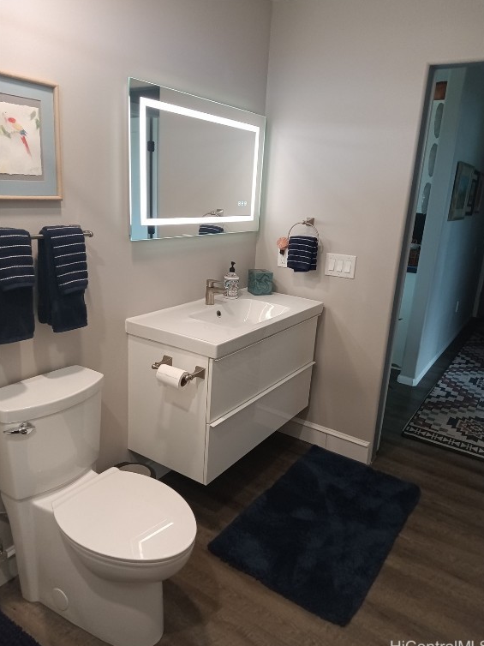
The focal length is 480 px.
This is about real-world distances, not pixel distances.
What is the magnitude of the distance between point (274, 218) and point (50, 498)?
72.8 inches

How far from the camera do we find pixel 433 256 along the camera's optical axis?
11.7ft

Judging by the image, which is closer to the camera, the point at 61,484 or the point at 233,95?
the point at 61,484

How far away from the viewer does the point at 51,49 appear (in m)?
1.59

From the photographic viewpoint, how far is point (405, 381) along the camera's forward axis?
3803mm

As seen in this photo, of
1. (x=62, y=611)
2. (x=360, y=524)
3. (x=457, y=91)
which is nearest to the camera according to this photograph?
(x=62, y=611)

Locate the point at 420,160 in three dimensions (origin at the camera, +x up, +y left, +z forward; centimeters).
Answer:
(80, -88, 235)

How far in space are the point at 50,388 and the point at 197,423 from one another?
59 cm

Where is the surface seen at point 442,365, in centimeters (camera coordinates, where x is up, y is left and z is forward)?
(-38, -180, 427)

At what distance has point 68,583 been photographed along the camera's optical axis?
1612 mm

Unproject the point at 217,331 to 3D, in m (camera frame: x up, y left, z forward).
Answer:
(-0.03, 0.10, 1.99)

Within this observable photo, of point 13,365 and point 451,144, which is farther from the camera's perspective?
point 451,144

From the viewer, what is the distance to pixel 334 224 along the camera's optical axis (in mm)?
2549

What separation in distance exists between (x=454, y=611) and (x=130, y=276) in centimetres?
183

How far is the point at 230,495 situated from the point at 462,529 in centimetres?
110

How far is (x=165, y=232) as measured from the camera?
2159 mm

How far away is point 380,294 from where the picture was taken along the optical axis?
247cm

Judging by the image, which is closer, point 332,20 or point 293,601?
point 293,601

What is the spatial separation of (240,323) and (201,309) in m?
0.24

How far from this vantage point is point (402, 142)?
7.46ft

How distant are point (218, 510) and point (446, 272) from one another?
9.74ft

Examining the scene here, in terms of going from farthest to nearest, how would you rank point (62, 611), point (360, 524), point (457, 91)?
point (457, 91)
point (360, 524)
point (62, 611)

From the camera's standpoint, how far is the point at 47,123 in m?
1.61
